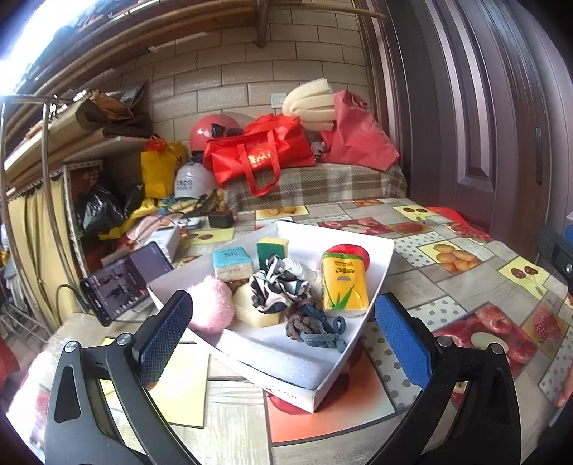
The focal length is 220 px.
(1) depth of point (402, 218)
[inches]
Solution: It's 21.6 in away.
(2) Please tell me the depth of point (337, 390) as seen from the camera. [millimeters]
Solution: Roughly 153 mm.
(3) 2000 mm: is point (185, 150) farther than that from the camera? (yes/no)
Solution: No.
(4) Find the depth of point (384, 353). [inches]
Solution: I'd say 7.2 in.
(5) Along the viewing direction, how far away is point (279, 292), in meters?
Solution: Roughly 0.216 m from the viewpoint.
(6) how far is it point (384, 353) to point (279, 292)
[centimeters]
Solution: About 12.8 cm.
